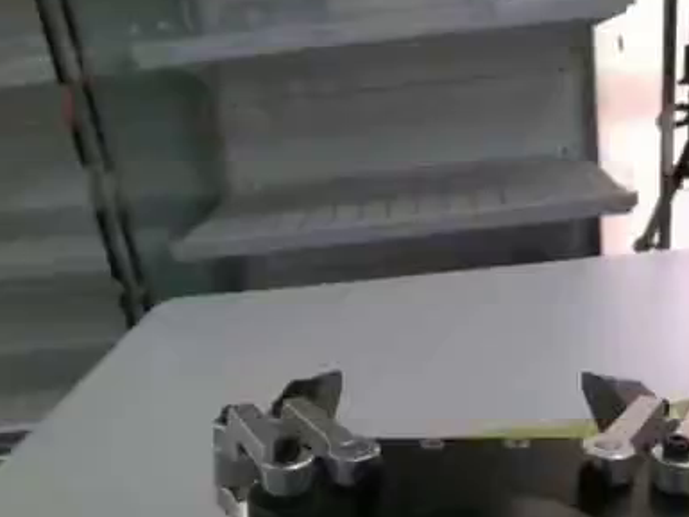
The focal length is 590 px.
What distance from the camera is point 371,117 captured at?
1418 mm

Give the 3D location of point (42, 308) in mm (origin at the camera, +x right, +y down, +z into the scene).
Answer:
(-780, 129, 1669)

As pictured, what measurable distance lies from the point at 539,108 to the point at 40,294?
135.9 cm

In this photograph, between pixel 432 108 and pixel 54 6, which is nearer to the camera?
pixel 54 6

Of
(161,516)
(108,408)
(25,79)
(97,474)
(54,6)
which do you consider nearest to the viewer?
(161,516)

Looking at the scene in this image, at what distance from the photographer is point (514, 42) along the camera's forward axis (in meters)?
1.316

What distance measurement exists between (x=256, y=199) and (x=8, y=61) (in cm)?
53.9

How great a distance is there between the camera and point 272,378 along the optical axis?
53.8 centimetres

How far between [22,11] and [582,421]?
61.43 inches

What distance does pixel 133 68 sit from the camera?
1150 mm

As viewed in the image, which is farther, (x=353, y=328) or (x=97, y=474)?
(x=353, y=328)

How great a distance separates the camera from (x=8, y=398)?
1.504m

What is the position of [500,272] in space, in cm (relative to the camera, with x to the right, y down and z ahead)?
(18.2, 1.7, 67.0)

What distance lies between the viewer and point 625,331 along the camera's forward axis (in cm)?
50.3

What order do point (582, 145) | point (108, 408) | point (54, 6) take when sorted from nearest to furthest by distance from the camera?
point (108, 408) → point (54, 6) → point (582, 145)

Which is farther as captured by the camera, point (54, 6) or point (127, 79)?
point (127, 79)

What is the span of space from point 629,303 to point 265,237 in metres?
0.763

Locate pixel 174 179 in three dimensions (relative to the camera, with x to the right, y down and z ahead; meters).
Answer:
(-0.349, -0.166, 1.291)

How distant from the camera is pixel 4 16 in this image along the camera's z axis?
4.840 feet

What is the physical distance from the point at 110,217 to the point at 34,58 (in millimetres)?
289

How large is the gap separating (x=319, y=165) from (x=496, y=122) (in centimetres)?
44.5

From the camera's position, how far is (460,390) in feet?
1.534

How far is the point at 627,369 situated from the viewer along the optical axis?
452 mm
